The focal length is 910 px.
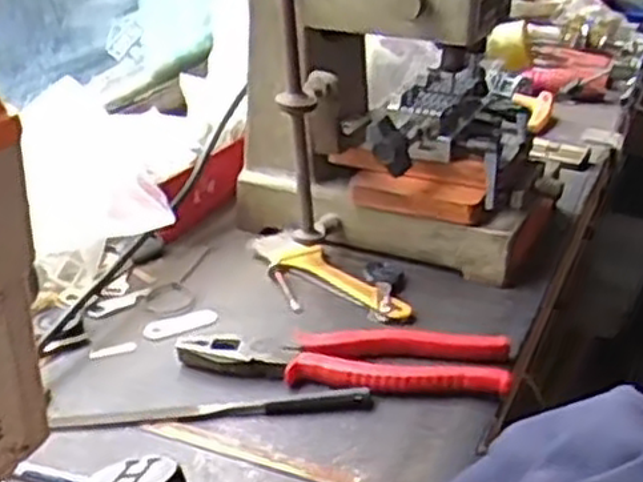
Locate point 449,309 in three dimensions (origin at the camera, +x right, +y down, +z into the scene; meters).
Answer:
(0.085, 0.045, 0.598)

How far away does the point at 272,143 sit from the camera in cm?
66.5

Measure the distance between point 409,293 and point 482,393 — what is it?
11.1 centimetres

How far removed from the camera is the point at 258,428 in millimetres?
502

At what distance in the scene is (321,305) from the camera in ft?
1.951

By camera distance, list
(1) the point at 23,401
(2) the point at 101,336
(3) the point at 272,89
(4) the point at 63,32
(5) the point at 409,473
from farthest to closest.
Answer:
1. (4) the point at 63,32
2. (3) the point at 272,89
3. (2) the point at 101,336
4. (5) the point at 409,473
5. (1) the point at 23,401

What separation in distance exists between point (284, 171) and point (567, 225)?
214 mm

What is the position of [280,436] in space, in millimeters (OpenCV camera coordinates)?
(-22, 106, 495)

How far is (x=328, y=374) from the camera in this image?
523 mm

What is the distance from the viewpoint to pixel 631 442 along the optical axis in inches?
9.84

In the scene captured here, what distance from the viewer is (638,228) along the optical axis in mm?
1185

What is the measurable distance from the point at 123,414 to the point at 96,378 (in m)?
0.045

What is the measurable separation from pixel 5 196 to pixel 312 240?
0.409 meters

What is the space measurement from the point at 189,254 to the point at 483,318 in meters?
0.219

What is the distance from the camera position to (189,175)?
682mm

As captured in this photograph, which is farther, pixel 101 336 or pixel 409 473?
pixel 101 336

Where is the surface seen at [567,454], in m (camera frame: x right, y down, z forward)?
(0.073, 0.063, 0.264)

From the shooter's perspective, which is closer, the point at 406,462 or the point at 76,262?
the point at 406,462

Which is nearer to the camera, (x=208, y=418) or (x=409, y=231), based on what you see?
(x=208, y=418)

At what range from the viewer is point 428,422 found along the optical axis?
0.498 meters

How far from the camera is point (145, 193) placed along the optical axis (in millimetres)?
621

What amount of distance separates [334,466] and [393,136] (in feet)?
0.705

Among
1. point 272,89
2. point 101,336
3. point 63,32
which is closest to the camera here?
point 101,336
